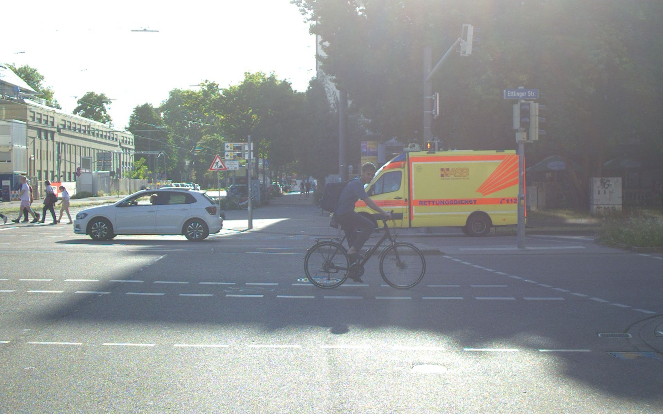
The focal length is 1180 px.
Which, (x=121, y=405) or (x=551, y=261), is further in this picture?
(x=551, y=261)

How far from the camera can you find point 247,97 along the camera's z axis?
7746cm

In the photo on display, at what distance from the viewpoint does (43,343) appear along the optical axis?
11458 mm

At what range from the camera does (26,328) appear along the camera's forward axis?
1261cm

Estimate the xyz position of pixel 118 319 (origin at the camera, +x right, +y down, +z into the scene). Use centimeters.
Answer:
(-241, 133, 1354)

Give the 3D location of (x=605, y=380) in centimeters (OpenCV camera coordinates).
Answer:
(232, 148, 991)

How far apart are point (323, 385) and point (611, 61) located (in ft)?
115

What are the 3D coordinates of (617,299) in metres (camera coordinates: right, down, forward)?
(4.02, 1.33, 16.49)

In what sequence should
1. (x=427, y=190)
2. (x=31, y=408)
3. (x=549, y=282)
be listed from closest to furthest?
1. (x=31, y=408)
2. (x=549, y=282)
3. (x=427, y=190)

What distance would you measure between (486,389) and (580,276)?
35.1ft

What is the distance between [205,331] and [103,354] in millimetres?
2023

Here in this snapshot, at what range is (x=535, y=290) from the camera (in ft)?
58.0

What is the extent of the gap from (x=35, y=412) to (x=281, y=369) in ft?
8.50

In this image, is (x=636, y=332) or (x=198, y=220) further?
(x=198, y=220)

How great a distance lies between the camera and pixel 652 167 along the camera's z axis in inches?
3016

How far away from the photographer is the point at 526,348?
11.7 meters

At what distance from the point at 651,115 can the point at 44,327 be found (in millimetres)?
34343

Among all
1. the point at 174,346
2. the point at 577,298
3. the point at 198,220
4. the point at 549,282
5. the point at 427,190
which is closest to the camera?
the point at 174,346

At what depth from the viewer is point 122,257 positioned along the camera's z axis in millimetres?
23662

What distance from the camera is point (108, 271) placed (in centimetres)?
2005

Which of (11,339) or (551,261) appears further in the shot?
(551,261)

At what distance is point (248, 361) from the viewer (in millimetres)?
10543

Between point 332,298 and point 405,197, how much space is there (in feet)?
68.8
